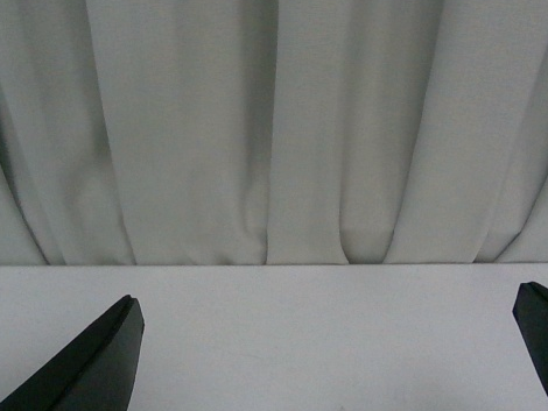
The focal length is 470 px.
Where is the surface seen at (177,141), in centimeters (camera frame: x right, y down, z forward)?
(-8.3, -5.5, 39.9)

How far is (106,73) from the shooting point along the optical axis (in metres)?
0.360

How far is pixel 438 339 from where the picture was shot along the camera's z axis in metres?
0.434

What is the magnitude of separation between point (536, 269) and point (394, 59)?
30.8cm

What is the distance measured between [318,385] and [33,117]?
0.333 m

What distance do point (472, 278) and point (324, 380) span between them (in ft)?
0.696

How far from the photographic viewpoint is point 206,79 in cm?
36.5

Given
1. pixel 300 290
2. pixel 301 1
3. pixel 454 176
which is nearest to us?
pixel 301 1

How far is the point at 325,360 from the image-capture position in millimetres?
414

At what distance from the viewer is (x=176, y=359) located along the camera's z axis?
41.5 centimetres

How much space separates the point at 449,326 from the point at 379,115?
0.213 meters

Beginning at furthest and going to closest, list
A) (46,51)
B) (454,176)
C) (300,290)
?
(300,290), (454,176), (46,51)

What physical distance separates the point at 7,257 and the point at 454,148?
476mm

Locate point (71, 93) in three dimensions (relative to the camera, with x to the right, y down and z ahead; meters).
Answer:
(-0.171, -0.095, 0.388)

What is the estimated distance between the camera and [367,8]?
339 mm

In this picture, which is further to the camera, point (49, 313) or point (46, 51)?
point (49, 313)

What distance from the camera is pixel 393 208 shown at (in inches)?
18.35

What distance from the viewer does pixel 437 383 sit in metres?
0.394

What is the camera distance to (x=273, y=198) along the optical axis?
1.444 feet

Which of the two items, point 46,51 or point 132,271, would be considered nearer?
point 46,51

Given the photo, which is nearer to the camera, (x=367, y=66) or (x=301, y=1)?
(x=301, y=1)

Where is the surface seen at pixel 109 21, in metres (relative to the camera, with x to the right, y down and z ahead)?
(-0.121, -0.135, 0.334)

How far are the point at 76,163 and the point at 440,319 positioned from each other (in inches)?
14.89
